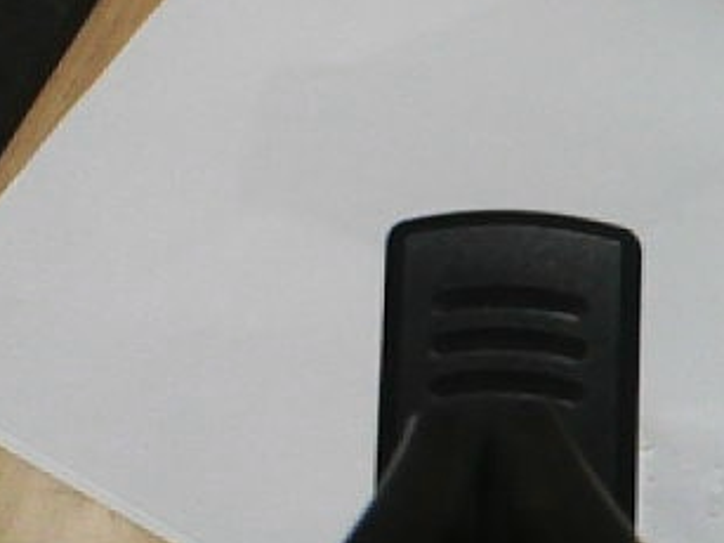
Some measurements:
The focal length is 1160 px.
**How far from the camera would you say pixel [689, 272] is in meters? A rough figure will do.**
0.24

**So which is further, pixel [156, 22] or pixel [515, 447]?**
pixel [156, 22]

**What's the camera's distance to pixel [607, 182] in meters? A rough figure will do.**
0.25

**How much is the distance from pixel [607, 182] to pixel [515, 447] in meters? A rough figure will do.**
0.15

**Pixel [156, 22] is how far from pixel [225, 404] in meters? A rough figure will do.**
0.10

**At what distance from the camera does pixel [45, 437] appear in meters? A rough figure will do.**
0.25

